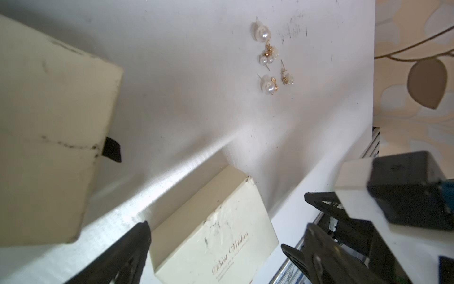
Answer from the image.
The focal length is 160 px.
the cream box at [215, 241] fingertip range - 0.033m
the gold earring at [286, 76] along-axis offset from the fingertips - 0.133m
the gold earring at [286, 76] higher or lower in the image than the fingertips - higher
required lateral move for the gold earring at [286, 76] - right
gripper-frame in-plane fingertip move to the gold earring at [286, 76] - right by 0.070m; up by 0.067m
